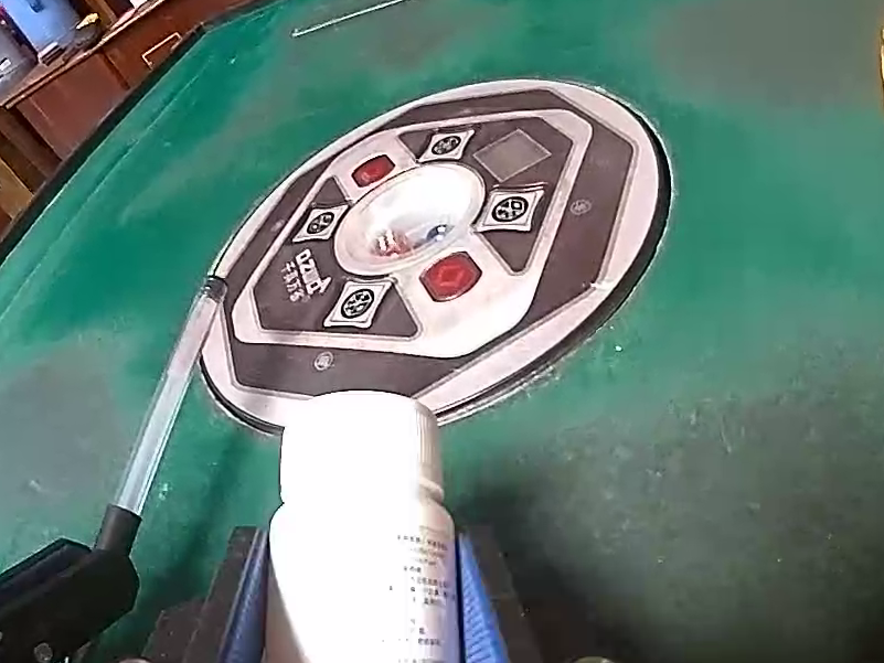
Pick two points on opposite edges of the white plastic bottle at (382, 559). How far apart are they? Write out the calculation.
True size: about 3.1 cm
Endpoints: (270, 559), (456, 559)
Size in the image = 456 - 270 = 186 px
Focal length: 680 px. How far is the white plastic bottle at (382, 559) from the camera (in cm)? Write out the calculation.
Depth = focal length * true size / size in the image = 680 * 3.1 / 186 = 11.3 cm
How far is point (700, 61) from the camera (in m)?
0.237
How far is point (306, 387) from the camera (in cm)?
22.1
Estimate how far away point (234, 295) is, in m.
0.281
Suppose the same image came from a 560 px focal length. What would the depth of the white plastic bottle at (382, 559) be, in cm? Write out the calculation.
Depth = focal length * true size / size in the image = 560 * 3.1 / 186 = 9.3 cm
